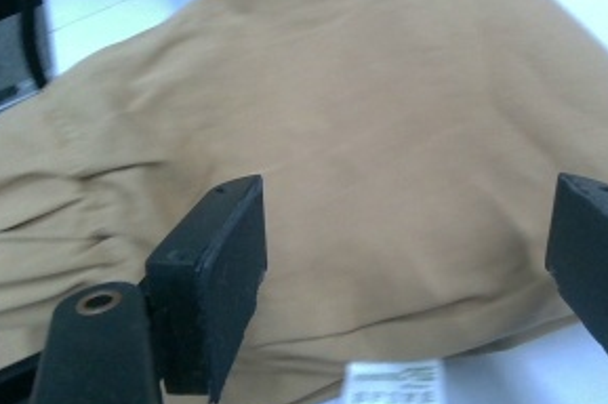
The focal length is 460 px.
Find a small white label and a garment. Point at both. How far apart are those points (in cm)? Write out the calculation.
Small white label: pixel (394, 388), depth ≈ 13.7 cm
Garment: pixel (373, 127), depth ≈ 17.8 cm
Offset in the image plane ≈ 8.3 cm
Depth offset = 17.8 − 13.7 = 4.1 cm
Distance = √(offset in the image plane² + depth offset²) = √(8.3² + 4.1²) = 9.3 cm
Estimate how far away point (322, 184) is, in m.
0.170
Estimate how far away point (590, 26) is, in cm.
19.7
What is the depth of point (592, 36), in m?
0.184
